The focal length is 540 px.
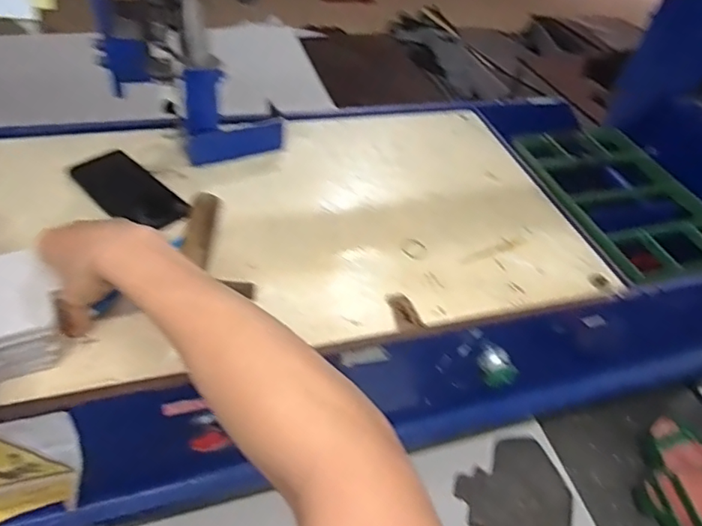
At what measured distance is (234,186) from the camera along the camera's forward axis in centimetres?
71.3

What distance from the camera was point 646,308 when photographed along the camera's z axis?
64.9 cm

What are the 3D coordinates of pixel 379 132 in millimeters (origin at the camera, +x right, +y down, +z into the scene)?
(43, -199, 815)

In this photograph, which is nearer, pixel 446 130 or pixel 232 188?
pixel 232 188

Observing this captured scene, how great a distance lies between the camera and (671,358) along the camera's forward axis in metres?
0.801

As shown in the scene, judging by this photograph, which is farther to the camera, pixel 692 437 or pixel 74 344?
pixel 692 437

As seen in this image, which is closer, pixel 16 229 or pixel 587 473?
pixel 16 229

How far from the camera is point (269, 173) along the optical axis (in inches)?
28.59

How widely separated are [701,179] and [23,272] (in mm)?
932

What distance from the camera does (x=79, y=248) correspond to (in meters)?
0.448

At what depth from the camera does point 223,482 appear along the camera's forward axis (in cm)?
63.6

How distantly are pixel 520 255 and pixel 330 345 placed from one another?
0.281 meters

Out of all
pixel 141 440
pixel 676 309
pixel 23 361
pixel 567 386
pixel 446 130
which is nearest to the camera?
pixel 23 361

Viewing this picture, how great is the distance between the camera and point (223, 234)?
635 mm

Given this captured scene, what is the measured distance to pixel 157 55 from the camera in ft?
2.225

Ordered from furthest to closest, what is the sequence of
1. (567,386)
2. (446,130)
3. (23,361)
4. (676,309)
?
1. (446,130)
2. (567,386)
3. (676,309)
4. (23,361)

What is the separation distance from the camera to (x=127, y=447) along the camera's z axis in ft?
1.944

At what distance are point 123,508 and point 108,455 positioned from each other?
0.199 feet

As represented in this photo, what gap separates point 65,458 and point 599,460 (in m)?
0.696

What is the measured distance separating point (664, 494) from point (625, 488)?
50mm

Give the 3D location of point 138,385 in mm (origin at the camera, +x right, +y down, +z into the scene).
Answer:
(-186, 107, 482)

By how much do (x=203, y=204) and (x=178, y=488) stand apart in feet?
1.057

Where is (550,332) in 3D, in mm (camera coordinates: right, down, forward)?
(238, 82, 643)
